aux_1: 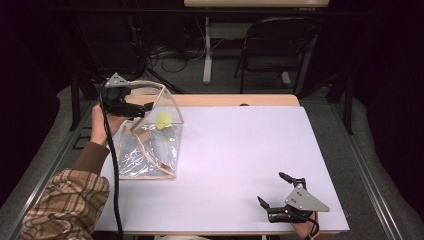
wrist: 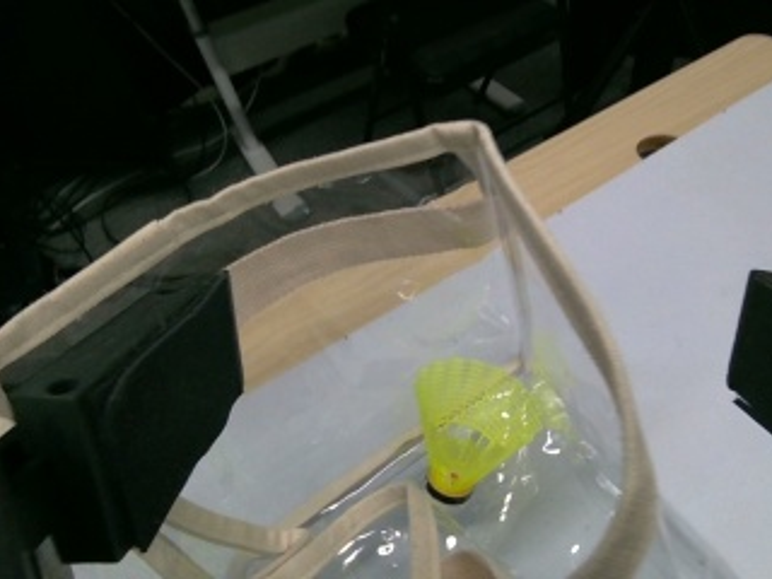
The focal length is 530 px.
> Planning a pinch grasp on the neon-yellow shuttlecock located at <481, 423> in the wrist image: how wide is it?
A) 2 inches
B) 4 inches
A
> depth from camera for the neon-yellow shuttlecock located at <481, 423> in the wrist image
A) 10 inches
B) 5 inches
A
